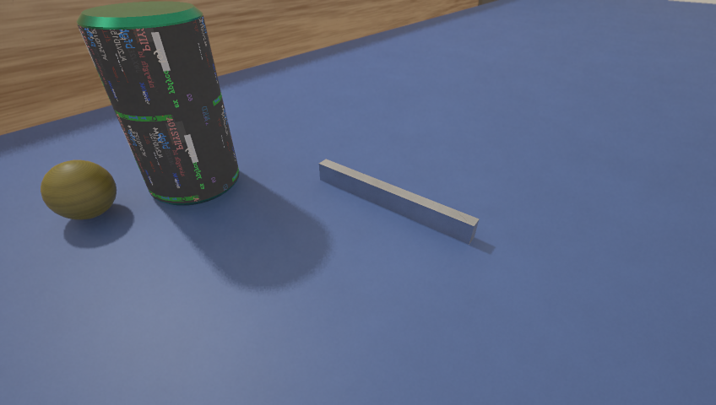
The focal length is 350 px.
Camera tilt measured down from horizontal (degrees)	37 degrees
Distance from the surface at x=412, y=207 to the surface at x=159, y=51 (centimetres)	17.4cm
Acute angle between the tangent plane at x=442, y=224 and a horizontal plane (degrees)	90 degrees
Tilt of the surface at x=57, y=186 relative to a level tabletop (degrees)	50 degrees
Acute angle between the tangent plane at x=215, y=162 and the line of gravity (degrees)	0 degrees
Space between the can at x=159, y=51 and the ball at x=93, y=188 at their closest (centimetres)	1.7cm
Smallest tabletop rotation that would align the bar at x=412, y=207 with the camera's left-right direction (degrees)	36 degrees
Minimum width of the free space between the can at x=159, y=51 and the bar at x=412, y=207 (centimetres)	6.3cm
